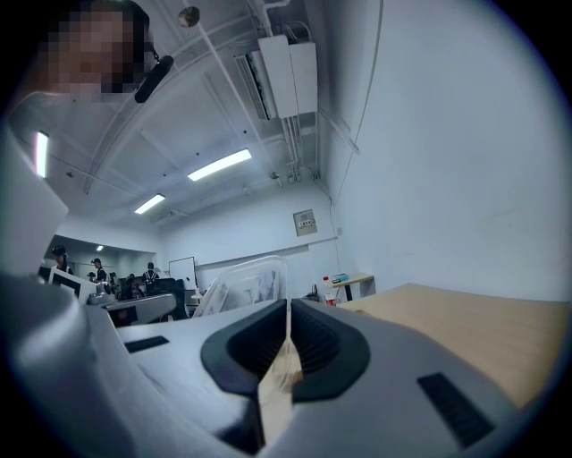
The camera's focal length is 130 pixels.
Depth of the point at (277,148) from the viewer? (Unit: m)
2.436m

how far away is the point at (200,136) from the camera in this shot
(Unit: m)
1.852m

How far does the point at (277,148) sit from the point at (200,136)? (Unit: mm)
1470mm

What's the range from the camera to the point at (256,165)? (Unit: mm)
2830mm

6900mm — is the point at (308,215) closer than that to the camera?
yes

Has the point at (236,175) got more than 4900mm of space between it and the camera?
no

